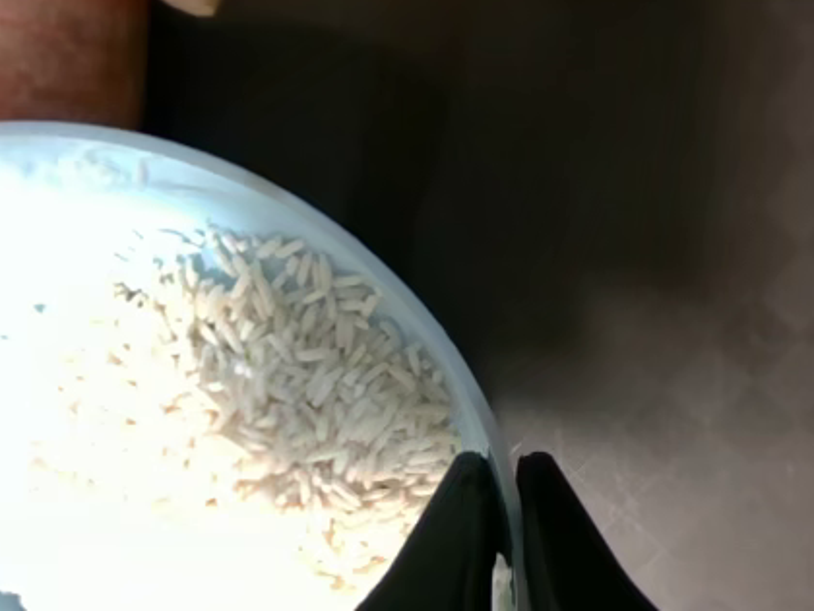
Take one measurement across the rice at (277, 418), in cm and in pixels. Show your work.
True span ≈ 7.1 cm
Opposite edges: (46, 420), (448, 417)
Apparent span = √((448 - 46)² + (420 - 417)²) = 402 px
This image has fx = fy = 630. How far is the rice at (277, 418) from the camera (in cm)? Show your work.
Distance = focal length · true span / apparent span = 630 · 7.1 / 402 = 11.1 cm
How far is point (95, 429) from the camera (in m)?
0.110
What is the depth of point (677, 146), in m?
0.115
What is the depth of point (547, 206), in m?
0.117
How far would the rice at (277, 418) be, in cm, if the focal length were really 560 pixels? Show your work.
Distance = focal length · true span / apparent span = 560 · 7.1 / 402 = 9.9 cm
